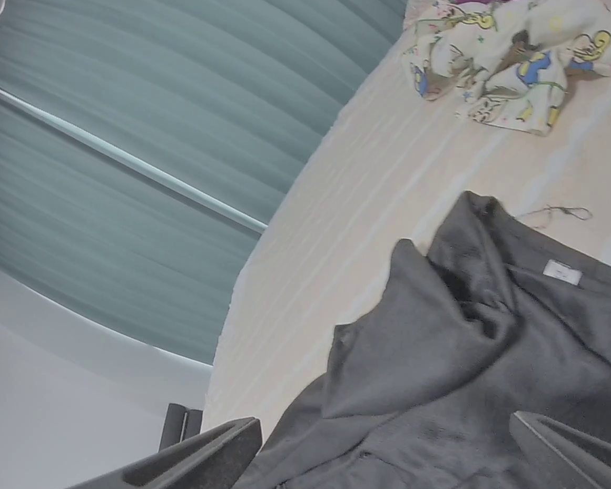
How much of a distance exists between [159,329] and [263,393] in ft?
7.053

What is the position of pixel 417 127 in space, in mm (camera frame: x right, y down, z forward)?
(154, -176, 365)

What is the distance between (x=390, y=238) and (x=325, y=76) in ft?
4.460

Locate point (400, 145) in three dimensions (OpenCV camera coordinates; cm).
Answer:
(13.7, -15.3, 38.9)

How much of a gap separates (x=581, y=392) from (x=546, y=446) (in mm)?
57

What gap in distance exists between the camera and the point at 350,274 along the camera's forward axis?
13.41 inches

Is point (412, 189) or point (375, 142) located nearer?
point (412, 189)

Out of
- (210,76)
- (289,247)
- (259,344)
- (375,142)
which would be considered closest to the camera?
(375,142)

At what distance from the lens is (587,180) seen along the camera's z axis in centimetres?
10.9

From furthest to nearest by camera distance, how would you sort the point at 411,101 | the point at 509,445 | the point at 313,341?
the point at 411,101 > the point at 313,341 > the point at 509,445

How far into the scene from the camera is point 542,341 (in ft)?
0.311

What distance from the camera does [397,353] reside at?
0.565 feet

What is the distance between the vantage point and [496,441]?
88 mm

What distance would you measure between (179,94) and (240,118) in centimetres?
36.1

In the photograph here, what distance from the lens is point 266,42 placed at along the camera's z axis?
126.0 centimetres

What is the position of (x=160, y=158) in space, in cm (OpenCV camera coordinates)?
(-85.0, -49.9, 154.4)

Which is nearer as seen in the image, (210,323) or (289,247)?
(289,247)

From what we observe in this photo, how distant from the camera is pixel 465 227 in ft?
0.525

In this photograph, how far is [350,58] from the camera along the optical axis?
4.229 ft

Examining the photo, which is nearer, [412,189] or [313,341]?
[412,189]

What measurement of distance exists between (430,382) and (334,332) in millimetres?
128

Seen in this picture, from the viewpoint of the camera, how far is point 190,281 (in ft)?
6.521

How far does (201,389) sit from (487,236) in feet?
8.773
